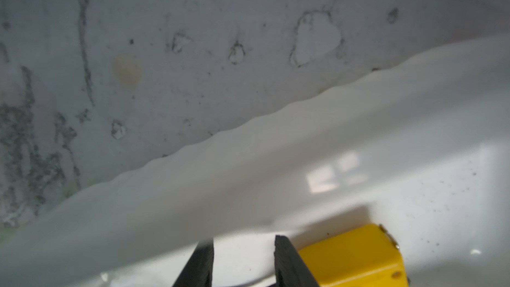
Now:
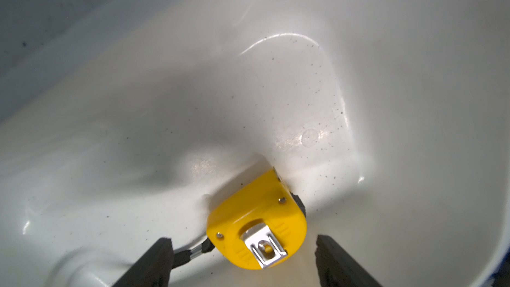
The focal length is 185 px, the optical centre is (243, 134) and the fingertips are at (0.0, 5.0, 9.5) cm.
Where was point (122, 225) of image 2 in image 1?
[181, 254]
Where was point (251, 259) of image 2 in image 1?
out of view
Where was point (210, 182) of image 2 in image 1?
[291, 227]
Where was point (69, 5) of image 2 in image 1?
[195, 3]
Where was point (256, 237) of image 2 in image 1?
out of view
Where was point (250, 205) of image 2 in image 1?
[349, 269]
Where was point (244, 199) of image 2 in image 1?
[334, 255]
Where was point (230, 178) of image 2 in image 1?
[313, 223]
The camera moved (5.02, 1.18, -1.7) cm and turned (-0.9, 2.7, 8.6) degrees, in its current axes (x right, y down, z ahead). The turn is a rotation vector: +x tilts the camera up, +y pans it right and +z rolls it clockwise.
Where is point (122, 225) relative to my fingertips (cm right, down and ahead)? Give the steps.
Match in image 1: (181, 254)
Lens distortion: small
With the camera's turn undone = (181, 254) rotated by (0.9, -2.7, -8.6) degrees = (191, 260)
Disparity in x = 191 − 122 = 69 px
Pixels from centre = 191 − 243 = -52 px
Depth = (focal length × move right − pixels from centre × move ahead) ÷ disparity = (185 × 5.02 − (-52) × (-1.7)) ÷ 69 = (928.7 − 88.4) ÷ 69 = 840.3 ÷ 69 = 12.2 cm
Right of the camera ≈ -8.0 cm
Down from the camera ≈ 5.6 cm
Offset = (right, down, depth) − fingertips = (-8.0, 5.6, 12.2) − (0.0, 5.0, 9.5) = (-8.0, 0.6, 2.7) cm
Would the fingertips close on that exact spot? no
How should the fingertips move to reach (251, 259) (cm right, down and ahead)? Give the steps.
Match in image 1: out of view, so can't triangulate
Estimated depth ≈ 11.9 cm
Right of the camera ≈ 0.6 cm
Down from the camera ≈ 7.5 cm
Offset = (right, down, depth) − fingertips = (0.6, 7.5, 11.9) − (0.0, 5.0, 9.5) = (0.6, 2.5, 2.4) cm
Would the fingertips close on that exact spot? no
